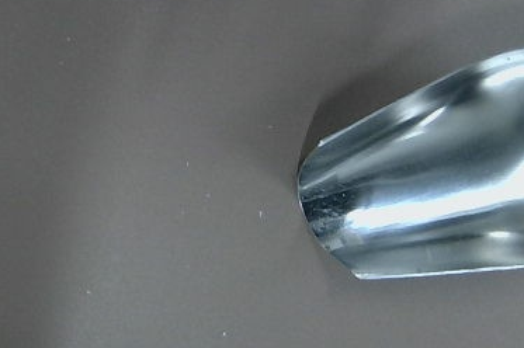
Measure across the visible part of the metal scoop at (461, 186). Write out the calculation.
Physical size: about 9.1 cm
Opposite edges: (452, 74), (468, 271)
Size in pixels = sqrt((468 - 452)^2 + (271 - 74)^2) = 198 px
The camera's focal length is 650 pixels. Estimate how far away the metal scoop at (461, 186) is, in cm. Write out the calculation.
Depth = focal length * physical size / size in pixels = 650 * 9.1 / 198 = 29.9 cm
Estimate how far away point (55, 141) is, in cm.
30.9
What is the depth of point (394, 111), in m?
0.292
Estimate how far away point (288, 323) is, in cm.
31.8
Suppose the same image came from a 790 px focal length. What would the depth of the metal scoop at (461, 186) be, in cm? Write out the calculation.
Depth = focal length * physical size / size in pixels = 790 * 9.1 / 198 = 36.3 cm
